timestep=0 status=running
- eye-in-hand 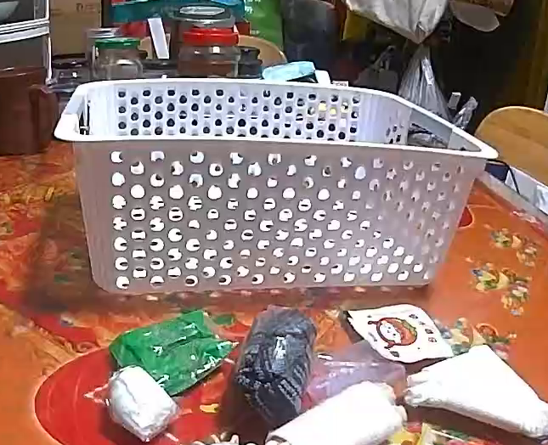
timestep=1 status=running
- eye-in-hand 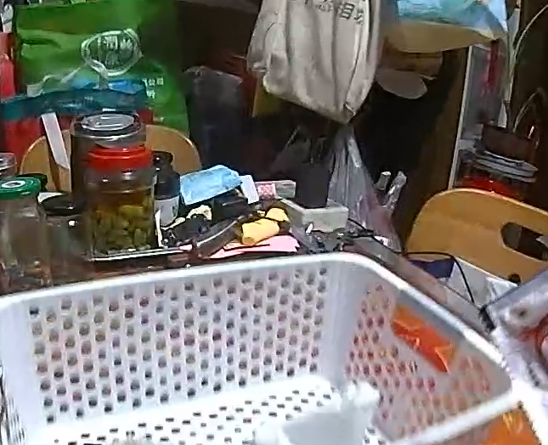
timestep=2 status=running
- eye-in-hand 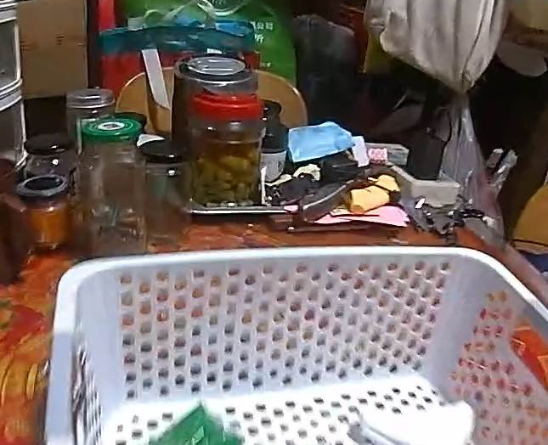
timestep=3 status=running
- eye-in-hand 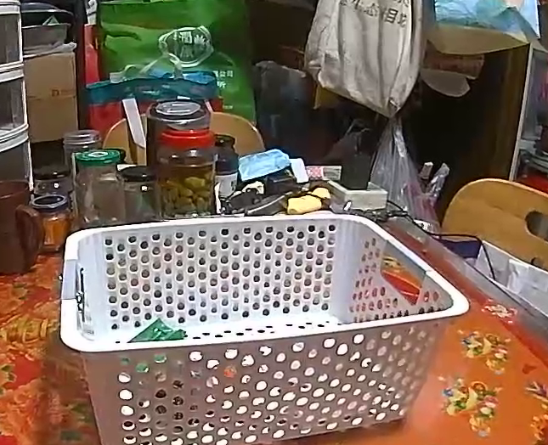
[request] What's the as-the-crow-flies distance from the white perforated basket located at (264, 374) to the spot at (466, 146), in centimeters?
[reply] 115.6 centimetres
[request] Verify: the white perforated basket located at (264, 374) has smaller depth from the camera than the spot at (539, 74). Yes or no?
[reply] yes
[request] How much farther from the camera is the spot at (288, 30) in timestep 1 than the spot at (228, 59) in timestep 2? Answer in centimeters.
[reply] 26.1 centimetres
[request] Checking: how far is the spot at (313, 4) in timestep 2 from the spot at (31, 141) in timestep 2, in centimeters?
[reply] 90.6 centimetres
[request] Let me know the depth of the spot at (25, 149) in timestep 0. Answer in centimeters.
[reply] 63.0 centimetres
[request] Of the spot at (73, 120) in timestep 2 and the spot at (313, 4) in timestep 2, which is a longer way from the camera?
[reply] the spot at (313, 4) in timestep 2
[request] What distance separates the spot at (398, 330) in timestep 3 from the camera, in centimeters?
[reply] 36.8 centimetres
